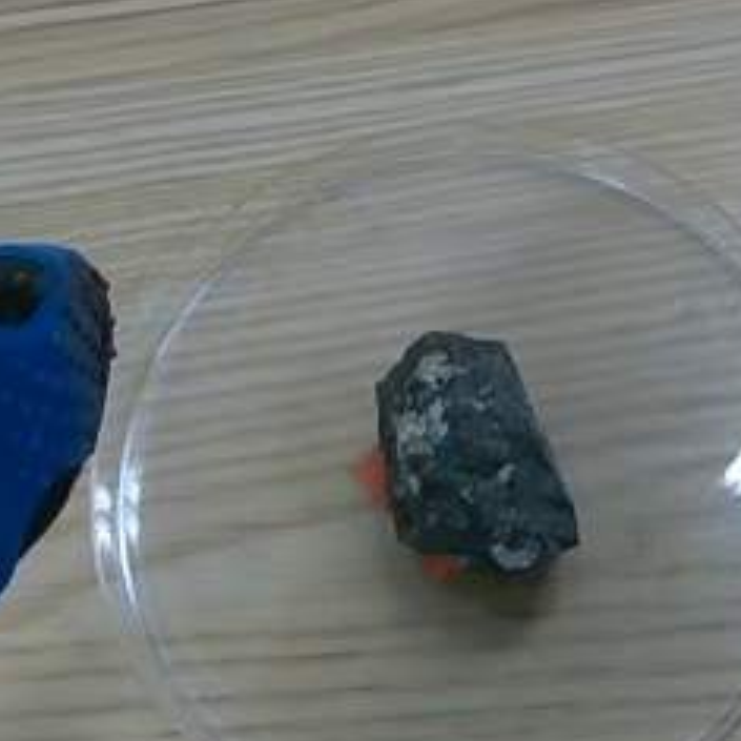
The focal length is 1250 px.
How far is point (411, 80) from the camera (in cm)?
18.6
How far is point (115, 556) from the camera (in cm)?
15.9
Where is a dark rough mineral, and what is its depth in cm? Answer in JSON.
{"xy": [477, 487], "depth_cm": 14.0}
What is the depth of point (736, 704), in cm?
14.3
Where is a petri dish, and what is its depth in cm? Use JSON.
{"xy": [392, 704], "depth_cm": 14.7}
